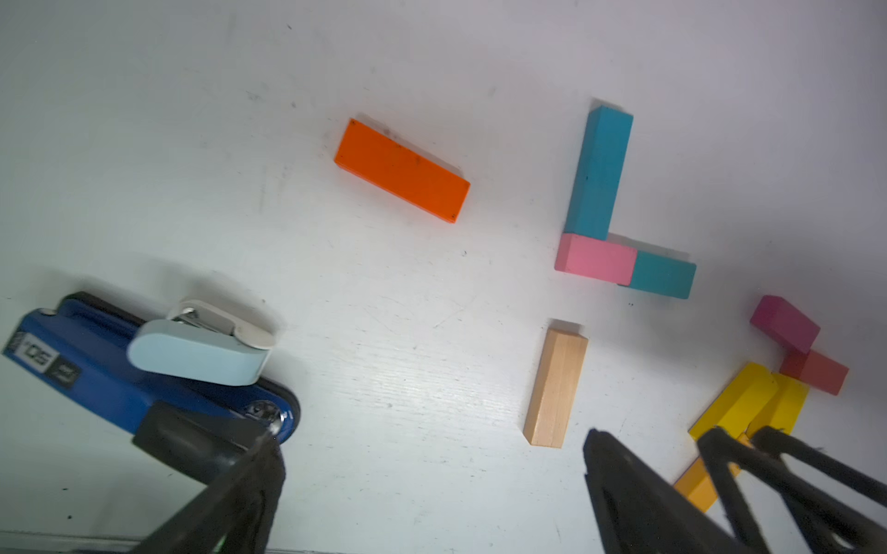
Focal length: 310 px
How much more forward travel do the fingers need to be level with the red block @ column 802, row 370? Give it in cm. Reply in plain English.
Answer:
Roughly 16.3 centimetres ahead of the tips.
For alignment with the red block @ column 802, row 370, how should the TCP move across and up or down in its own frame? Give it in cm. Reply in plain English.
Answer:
Move 34.9 centimetres right and 12.4 centimetres down.
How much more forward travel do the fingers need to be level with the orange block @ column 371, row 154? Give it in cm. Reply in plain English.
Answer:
Roughly 15.2 centimetres ahead of the tips.
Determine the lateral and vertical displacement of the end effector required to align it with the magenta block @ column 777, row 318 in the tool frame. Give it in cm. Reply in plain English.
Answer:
Move 31.1 centimetres right and 7.5 centimetres down.
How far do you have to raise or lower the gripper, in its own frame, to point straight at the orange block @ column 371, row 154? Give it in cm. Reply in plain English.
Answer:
Shift 6.1 centimetres up.
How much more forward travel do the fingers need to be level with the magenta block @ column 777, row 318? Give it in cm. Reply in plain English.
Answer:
Roughly 17.4 centimetres ahead of the tips.
